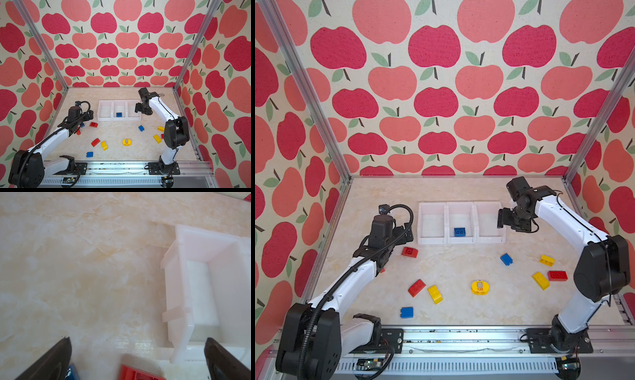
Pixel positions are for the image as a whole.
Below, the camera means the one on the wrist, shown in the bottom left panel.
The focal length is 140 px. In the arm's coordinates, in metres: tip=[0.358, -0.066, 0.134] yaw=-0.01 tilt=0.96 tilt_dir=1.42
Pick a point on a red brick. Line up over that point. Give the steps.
Red brick: at (140, 379)
Going straight down, the gripper lands at: (119, 344)
Error right in the picture ~ 0.027 m
Error up in the picture ~ -0.039 m
Picture right, in the arm's axes = (cos(yaw), sin(yaw)) = (cos(-0.01), sin(-0.01)) = (1.000, -0.010)
Picture up, in the arm's axes = (-sin(yaw), cos(yaw)) = (0.010, 1.000)
Move = error right * picture right + error up * picture up = 0.027 * (1.000, -0.010) + (-0.039) * (0.010, 1.000) = (0.027, -0.039) m
Goal = tip + move = (0.358, -0.066) + (0.027, -0.039) = (0.385, -0.105) m
Distance to move = sqrt(0.027**2 + (-0.039)**2) = 0.047 m
Lined up before the move (within 0.02 m)? 0.047 >= 0.02, so no
